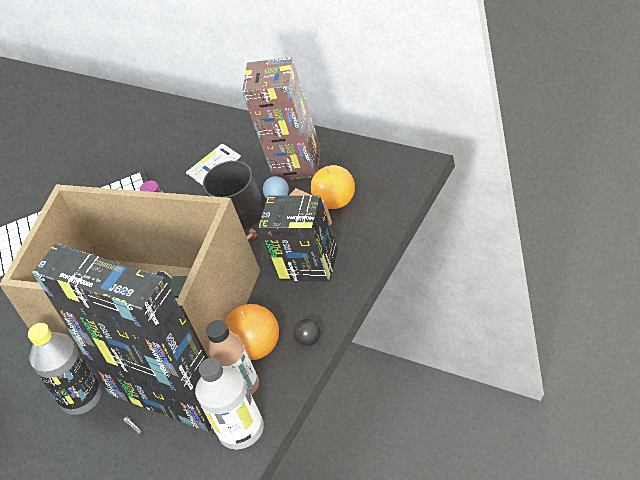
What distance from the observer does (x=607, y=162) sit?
10.302 feet

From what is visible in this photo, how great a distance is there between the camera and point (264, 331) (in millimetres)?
1737

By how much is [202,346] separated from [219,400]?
0.14 m

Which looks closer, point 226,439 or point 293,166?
point 226,439

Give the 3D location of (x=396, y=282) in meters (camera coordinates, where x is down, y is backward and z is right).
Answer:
(0.093, -2.634, 0.167)

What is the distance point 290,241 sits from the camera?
179.3cm

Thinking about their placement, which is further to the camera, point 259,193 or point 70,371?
point 259,193

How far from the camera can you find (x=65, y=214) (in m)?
1.89

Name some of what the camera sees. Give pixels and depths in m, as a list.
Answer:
- card [212, 160]: 2.089 m

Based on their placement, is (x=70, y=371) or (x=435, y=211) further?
(x=435, y=211)

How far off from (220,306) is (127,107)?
2.016 feet

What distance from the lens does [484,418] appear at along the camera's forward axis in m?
2.72

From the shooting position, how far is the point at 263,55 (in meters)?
2.25

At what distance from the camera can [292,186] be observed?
200.5 centimetres

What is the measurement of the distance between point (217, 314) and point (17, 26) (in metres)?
1.12

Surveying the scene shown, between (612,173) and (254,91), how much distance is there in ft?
4.95

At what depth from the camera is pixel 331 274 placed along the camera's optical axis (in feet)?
6.10

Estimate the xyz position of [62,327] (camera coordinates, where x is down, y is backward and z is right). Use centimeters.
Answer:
(13.1, -180.8, -38.6)
